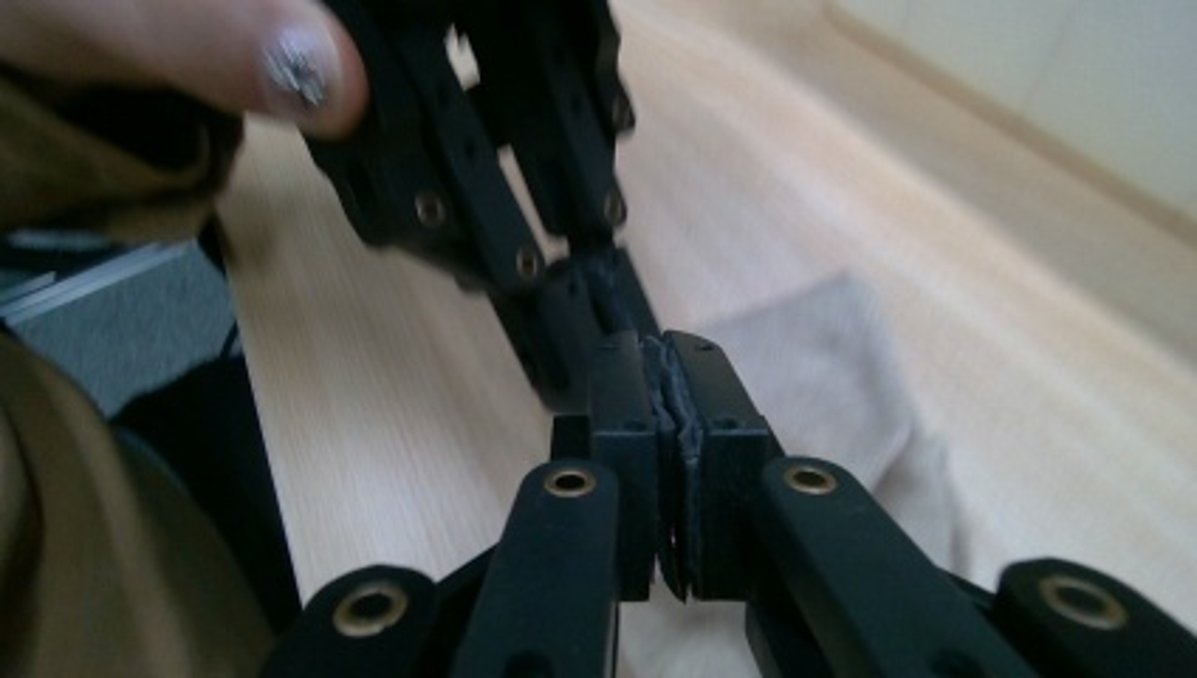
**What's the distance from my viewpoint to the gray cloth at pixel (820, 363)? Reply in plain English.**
In camera coordinates, the gray cloth at pixel (820, 363) has a depth of 17.9 centimeters.

